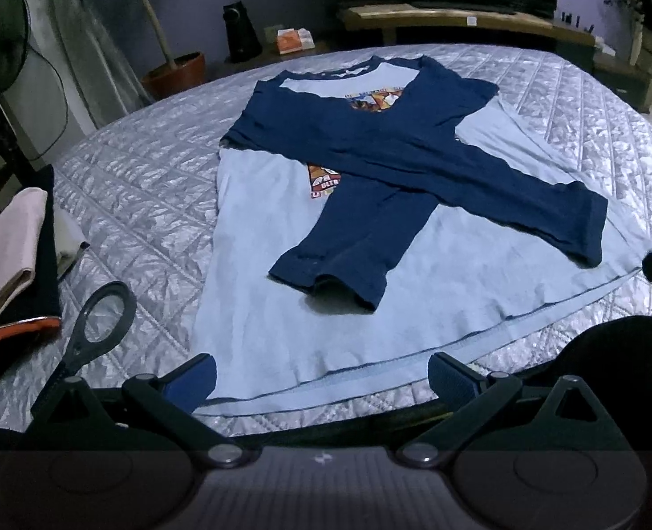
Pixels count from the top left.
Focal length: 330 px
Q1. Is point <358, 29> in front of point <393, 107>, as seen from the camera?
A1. nope

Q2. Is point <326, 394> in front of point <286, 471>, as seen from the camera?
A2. nope

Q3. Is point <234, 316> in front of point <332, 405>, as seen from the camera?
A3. nope

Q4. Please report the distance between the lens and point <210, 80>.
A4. about 0.961 m

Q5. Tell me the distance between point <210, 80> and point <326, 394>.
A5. about 1.135 m

